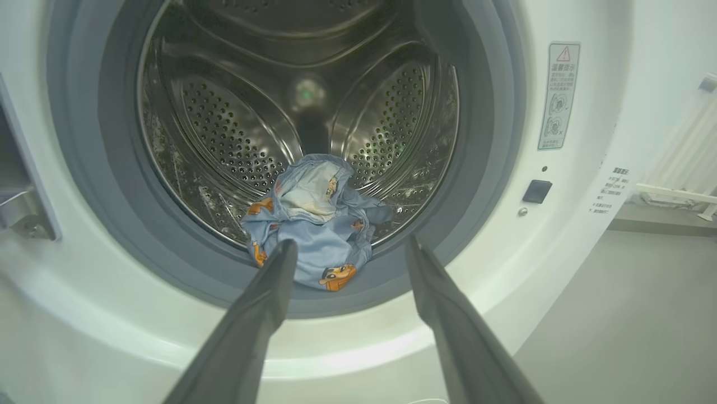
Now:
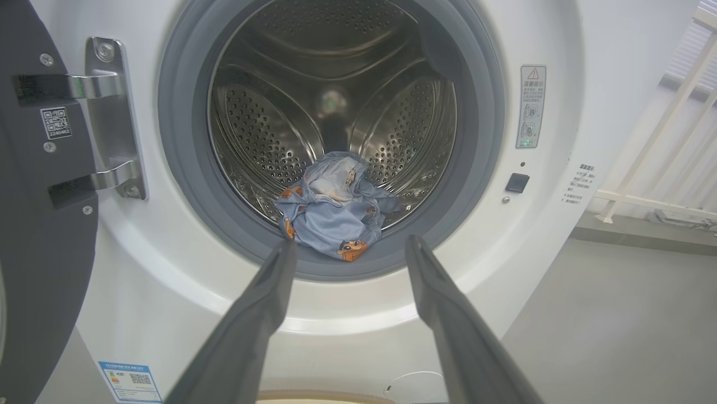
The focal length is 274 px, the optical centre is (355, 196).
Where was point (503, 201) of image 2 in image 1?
[519, 213]
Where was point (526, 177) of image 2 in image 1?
[548, 184]
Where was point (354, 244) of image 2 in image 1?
[339, 271]
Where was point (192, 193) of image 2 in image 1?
[118, 228]
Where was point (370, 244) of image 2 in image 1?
[359, 267]
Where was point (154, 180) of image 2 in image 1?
[64, 214]
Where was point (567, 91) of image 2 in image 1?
[605, 76]
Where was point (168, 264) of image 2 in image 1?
[102, 314]
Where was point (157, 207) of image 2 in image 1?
[74, 247]
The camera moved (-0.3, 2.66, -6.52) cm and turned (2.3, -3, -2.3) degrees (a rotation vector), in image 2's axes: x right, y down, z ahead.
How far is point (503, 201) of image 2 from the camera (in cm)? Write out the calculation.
Same point in image 1: (519, 213)
Lens distortion: small
Without the rotation = (519, 213) rotated by (-2.3, 3, 2.3) degrees = (539, 232)
Parallax in x = 539 - 503 = 36 px
Pixels from centre = 539 - 355 = 184 px
Depth = (focal length · move right - pixels from centre · move ahead) / parallax = (274 · (-0.3) - 184 · (-6.52)) / 36 = (-82.2 - (-1199.68)) / 36 = 1117.48 / 36 = 31.0 cm
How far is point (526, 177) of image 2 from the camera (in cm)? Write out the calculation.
Same point in image 1: (548, 184)
Lens distortion: small
Without the rotation = (548, 184) rotated by (-2.3, 3, 2.3) degrees = (570, 203)
Parallax in x = 570 - 526 = 44 px
Pixels from centre = 570 - 355 = 215 px
Depth = (focal length · move right - pixels from centre · move ahead) / parallax = (274 · (-0.3) - 215 · (-6.52)) / 44 = (-82.2 - (-1401.8)) / 44 = 1319.6 / 44 = 30.0 cm
